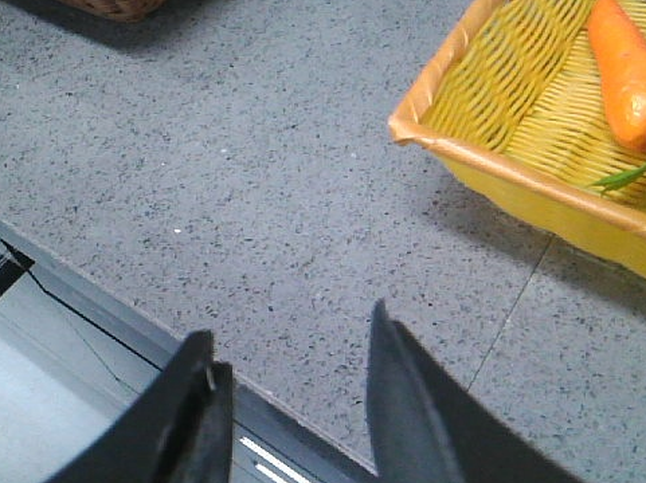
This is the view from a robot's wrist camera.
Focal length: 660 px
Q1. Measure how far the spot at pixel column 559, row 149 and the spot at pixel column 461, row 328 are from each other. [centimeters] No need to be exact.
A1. approximately 12 cm

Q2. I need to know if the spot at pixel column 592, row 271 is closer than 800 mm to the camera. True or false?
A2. true

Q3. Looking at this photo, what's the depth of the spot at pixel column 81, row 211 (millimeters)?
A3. approximately 387 mm

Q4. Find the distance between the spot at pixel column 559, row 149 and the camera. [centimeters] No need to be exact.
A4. approximately 37 cm

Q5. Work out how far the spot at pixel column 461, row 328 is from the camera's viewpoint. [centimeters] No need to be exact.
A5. approximately 33 cm

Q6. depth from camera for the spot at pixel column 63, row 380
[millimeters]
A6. approximately 1289 mm

